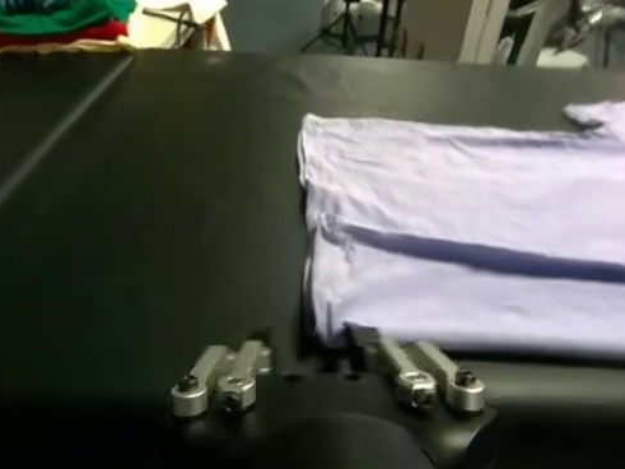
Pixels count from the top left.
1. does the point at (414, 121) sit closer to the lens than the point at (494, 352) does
Nope.
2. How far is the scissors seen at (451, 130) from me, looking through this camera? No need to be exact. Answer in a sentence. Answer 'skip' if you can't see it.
skip
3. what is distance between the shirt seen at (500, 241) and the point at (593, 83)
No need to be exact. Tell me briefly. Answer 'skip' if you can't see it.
About 498 millimeters, straight-line.
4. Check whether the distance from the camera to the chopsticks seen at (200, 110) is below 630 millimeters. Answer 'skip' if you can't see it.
skip
